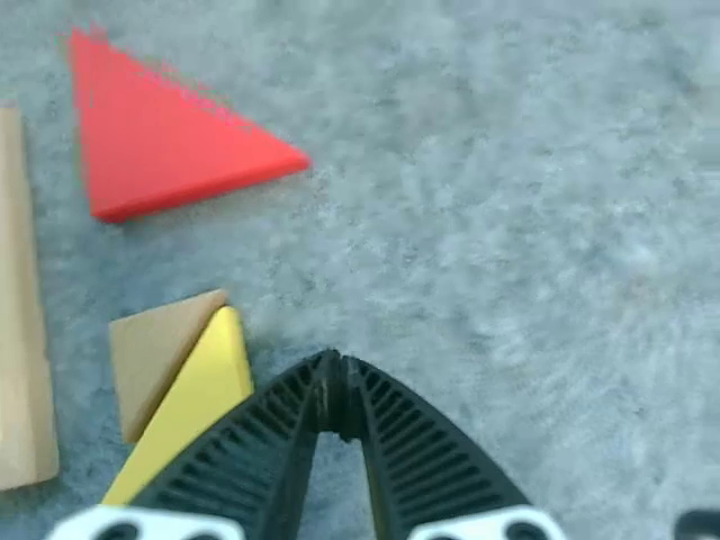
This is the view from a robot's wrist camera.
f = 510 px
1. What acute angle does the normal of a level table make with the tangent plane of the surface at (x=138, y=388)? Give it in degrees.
87
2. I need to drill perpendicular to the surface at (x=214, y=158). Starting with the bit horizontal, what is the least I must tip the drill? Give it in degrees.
89
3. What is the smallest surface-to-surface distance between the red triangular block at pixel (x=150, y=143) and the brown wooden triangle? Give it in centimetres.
3
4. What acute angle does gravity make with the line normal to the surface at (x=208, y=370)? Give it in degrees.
5
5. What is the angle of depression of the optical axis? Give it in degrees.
76
